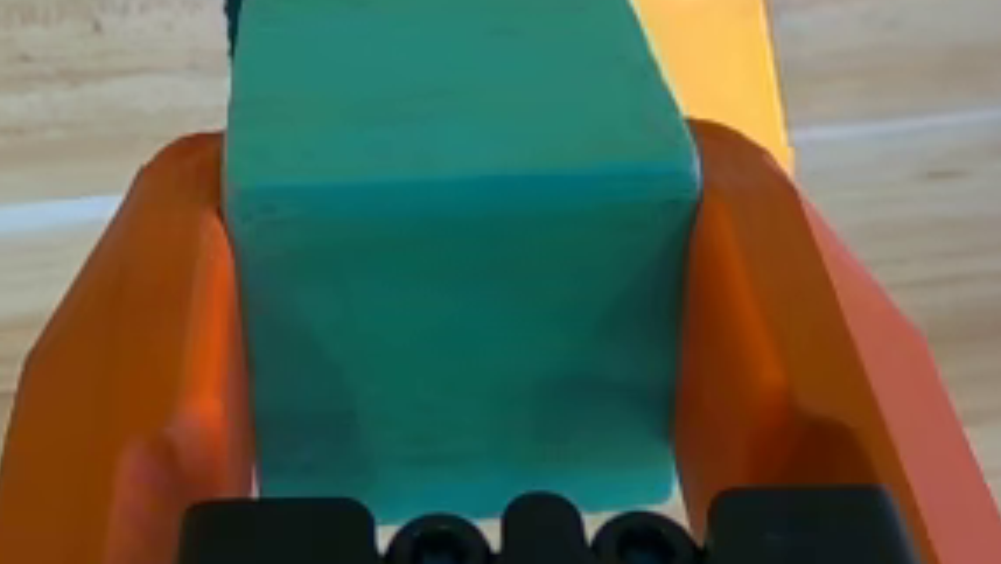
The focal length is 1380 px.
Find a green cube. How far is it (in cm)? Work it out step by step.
Position in the image: (463, 176)
Endpoints: (241, 256), (689, 238)
Apparent span = √((689 − 241)² + (256 − 238)²) = 448 px
Real span ≈ 3.9 cm
Depth = focal length × real span ÷ apparent span = 1380 × 3.9 ÷ 448 = 12.0 cm
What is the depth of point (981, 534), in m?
0.09
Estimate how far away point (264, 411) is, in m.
0.13
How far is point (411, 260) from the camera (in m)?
0.12
